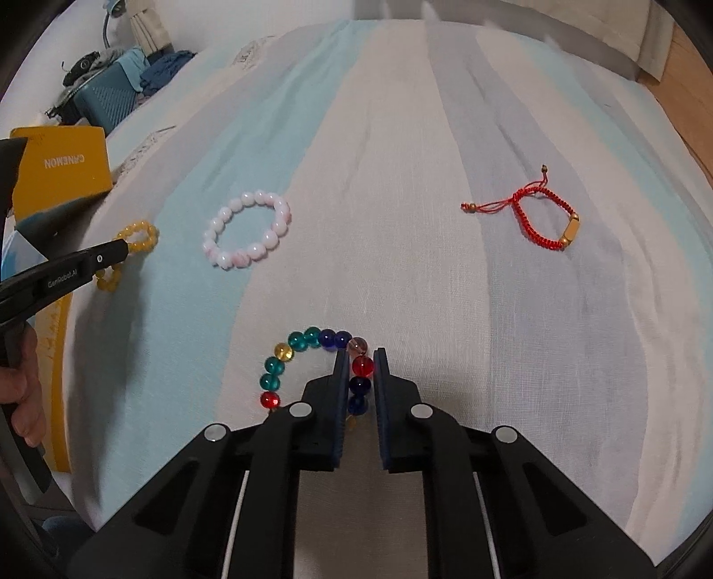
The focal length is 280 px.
<question>Out of the striped bedsheet at pixel 401,178 and pixel 571,377, which is closer in?</question>
<answer>Pixel 571,377</answer>
<question>Out of pixel 210,134 and pixel 505,192, which is closer in?</question>
<answer>Pixel 505,192</answer>
<question>Out of pixel 541,358 and pixel 395,457, which is closer in?</question>
<answer>Pixel 395,457</answer>
<question>Out of pixel 289,155 and pixel 227,221, which is closer in?</question>
<answer>Pixel 227,221</answer>
